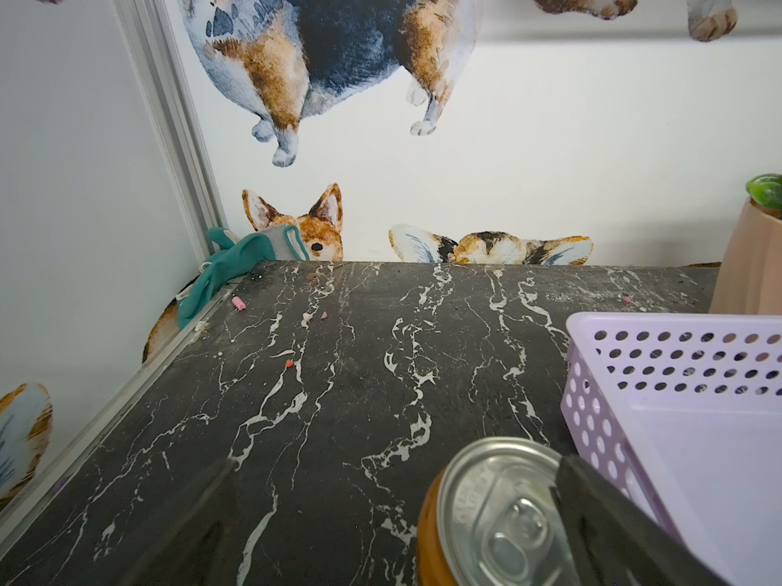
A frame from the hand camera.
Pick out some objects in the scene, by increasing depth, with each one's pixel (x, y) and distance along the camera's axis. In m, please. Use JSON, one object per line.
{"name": "teal glove", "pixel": [242, 256], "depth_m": 0.457}
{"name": "teal glove", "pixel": [287, 243], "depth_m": 0.494}

